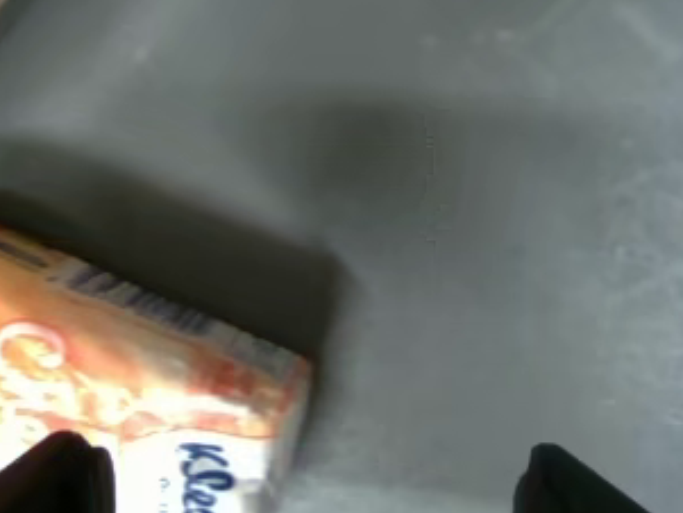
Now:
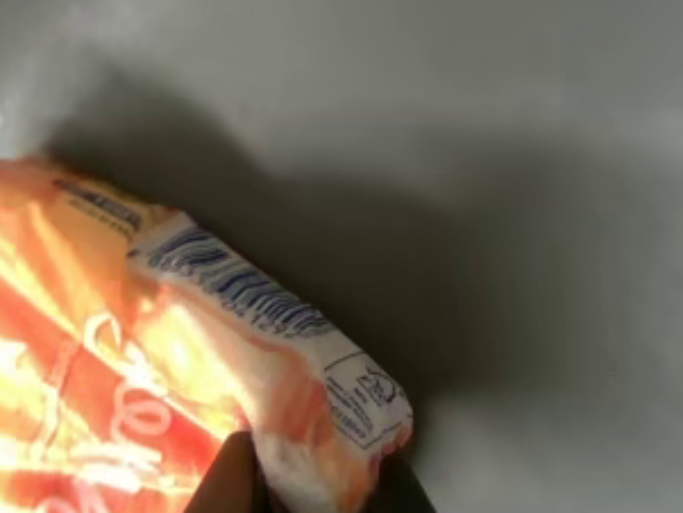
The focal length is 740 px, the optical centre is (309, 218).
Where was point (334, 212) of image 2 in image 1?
[203, 298]
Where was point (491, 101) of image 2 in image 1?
[305, 209]
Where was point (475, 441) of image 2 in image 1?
[328, 461]
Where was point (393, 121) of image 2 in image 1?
[237, 229]
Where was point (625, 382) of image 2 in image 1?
[428, 406]
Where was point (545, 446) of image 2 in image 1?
[379, 460]
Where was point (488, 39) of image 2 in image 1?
[297, 166]
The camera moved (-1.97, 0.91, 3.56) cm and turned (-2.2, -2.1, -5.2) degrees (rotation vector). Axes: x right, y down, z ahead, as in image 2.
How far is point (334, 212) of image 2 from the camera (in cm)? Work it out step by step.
In image 1: (203, 298)
Lens distortion: small
Without the rotation = (203, 298) rotated by (2.2, 2.1, 5.2) degrees = (225, 260)
Shift in x = 225 - 334 = -109 px
Pixels from centre = 225 - 309 = -84 px
Depth = (focal length · move right - pixels from centre · move ahead) / shift = (740 · (-1.97) - (-84) · 3.56) / (-109) = (-1457.8 - (-299.04)) / (-109) = -1158.76 / (-109) = 10.6 cm
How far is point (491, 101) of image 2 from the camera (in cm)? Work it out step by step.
In image 1: (305, 209)
Lens distortion: small
Without the rotation = (305, 209) rotated by (2.2, 2.1, 5.2) degrees = (334, 181)
Shift in x = 334 - 491 = -157 px
Pixels from centre = 334 - 309 = 25 px
Depth = (focal length · move right - pixels from centre · move ahead) / shift = (740 · (-1.97) - 25 · 3.56) / (-157) = (-1457.8 - 89) / (-157) = -1546.8 / (-157) = 9.9 cm
